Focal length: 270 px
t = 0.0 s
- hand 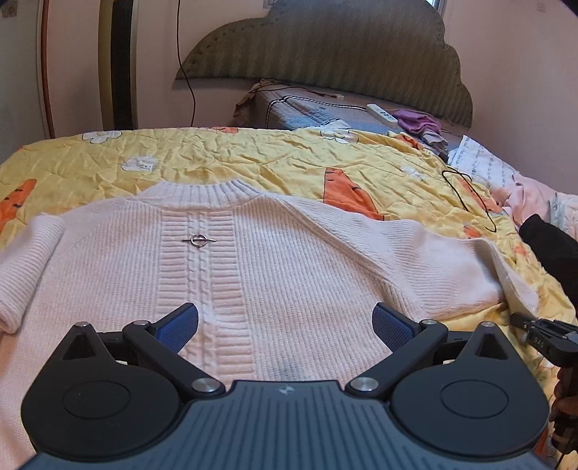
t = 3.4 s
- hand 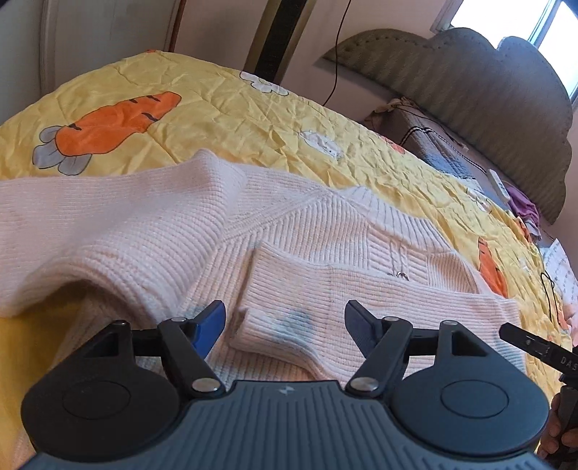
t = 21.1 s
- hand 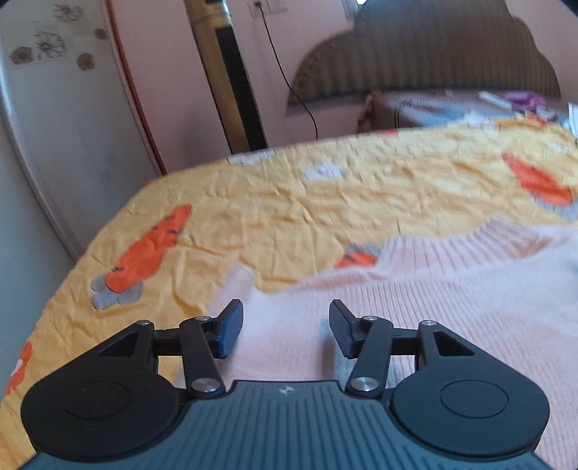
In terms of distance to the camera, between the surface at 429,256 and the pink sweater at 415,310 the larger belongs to the surface at 429,256.
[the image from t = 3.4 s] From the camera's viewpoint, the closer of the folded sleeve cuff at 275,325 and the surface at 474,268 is the folded sleeve cuff at 275,325.
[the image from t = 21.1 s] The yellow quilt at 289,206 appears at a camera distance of 34.6 cm.
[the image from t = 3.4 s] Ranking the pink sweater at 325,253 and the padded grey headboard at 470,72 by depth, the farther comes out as the padded grey headboard.
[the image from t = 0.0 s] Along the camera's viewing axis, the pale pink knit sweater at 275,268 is 28.1 cm out.
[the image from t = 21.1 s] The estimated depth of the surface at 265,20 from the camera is 92.3 cm.
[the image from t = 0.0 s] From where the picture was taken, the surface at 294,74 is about 116.9 cm away.
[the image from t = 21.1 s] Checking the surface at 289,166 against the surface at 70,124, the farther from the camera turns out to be the surface at 70,124.
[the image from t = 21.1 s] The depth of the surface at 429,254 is 21.2 cm.
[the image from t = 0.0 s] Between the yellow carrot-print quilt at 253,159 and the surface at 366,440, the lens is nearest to the surface at 366,440.
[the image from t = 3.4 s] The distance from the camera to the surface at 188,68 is 40.3 cm.
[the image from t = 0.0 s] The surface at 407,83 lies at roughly 134.1 cm from the camera.
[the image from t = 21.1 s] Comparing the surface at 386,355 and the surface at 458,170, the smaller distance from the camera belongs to the surface at 386,355.
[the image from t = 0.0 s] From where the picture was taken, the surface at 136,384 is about 5.3 cm away.
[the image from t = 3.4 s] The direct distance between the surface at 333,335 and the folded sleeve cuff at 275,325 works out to 5.0 cm.
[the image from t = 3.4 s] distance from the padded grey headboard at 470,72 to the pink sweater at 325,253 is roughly 132.4 cm
